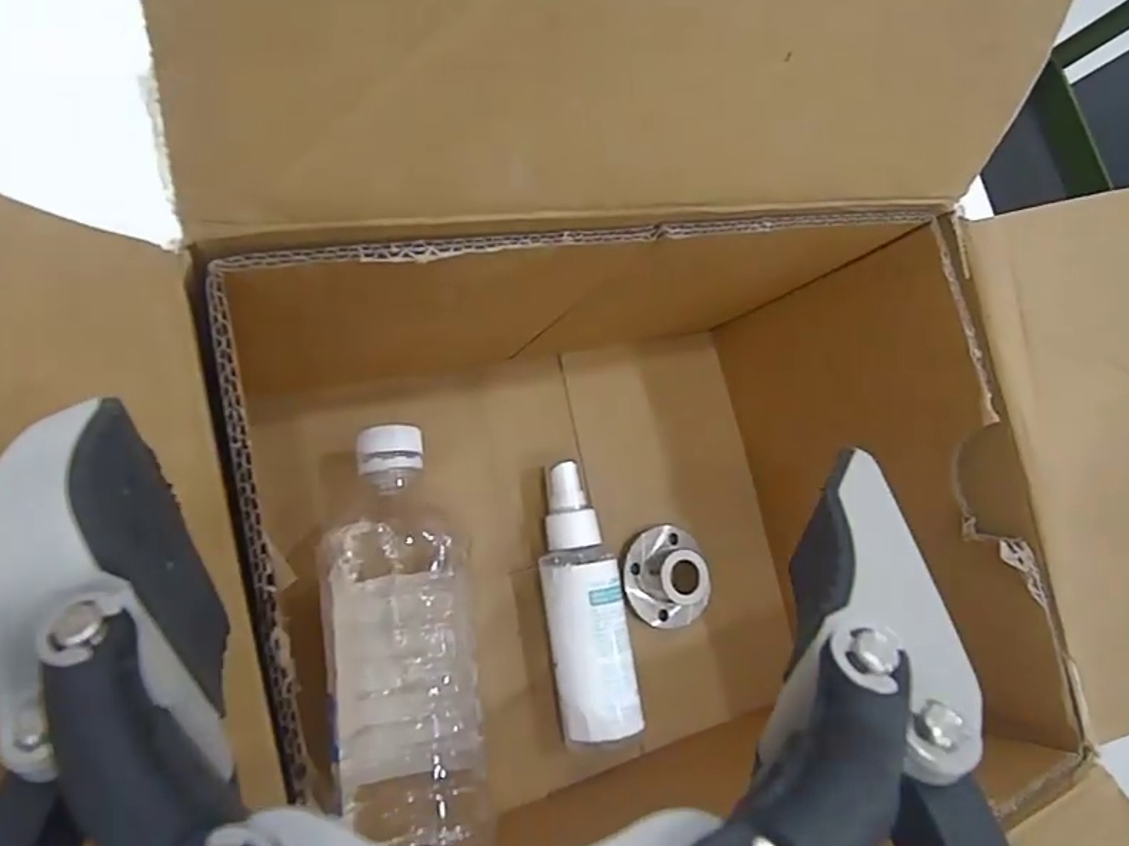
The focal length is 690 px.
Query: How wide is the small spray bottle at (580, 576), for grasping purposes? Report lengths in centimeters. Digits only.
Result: 3.7
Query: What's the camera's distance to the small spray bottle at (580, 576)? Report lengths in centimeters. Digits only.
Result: 32.0
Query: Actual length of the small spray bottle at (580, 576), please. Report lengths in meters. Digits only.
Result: 0.132
